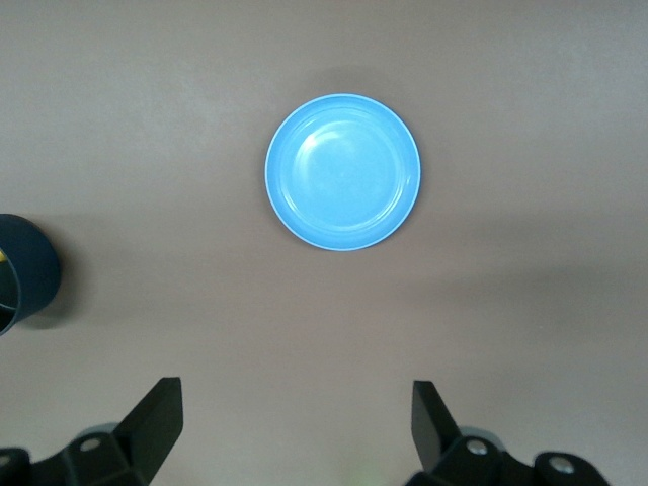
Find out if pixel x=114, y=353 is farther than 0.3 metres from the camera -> yes
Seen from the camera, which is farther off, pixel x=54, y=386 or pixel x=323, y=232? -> pixel x=54, y=386
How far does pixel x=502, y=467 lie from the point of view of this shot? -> 0.099 metres
